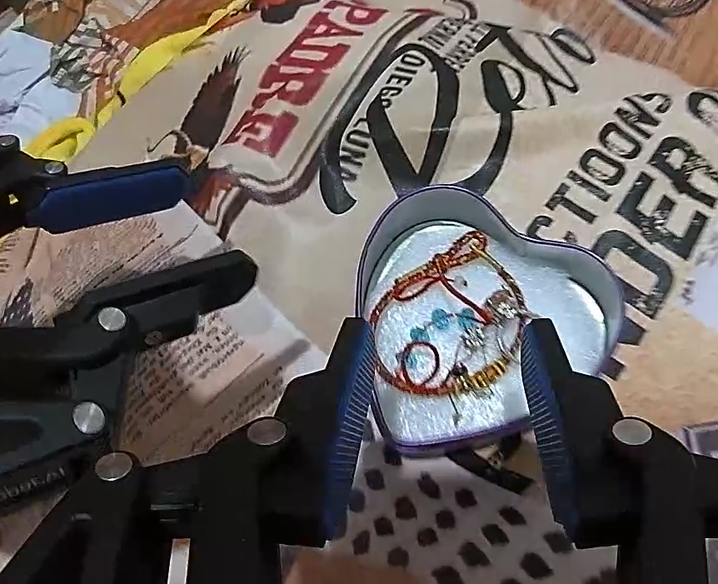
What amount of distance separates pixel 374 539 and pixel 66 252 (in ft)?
0.723

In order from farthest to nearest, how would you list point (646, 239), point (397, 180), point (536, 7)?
1. point (536, 7)
2. point (397, 180)
3. point (646, 239)

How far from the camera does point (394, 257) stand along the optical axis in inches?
7.94

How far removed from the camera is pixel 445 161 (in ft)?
0.757

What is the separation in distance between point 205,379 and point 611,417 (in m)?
0.164

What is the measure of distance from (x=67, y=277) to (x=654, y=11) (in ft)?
1.546

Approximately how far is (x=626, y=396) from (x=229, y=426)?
0.515ft

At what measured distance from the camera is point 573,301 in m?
0.182

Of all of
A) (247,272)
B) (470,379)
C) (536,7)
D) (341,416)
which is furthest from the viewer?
(536,7)

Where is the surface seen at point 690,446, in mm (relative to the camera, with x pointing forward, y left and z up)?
(152, -115, -61)

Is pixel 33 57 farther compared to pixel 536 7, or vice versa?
pixel 33 57

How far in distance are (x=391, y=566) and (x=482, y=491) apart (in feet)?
0.141

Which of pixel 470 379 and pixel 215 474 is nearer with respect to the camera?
pixel 215 474

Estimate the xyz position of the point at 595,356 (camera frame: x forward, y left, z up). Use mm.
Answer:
(170, -83, -25)

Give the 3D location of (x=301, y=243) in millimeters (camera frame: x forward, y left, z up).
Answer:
(230, 26, 21)

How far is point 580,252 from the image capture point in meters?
0.180

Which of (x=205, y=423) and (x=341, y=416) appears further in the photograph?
(x=205, y=423)

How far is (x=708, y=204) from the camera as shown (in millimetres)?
201

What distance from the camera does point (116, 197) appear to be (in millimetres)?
156

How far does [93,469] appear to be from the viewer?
0.072 m

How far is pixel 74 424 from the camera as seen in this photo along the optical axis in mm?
91

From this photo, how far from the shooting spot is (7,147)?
0.144 metres

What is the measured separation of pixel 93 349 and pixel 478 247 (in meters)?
0.142
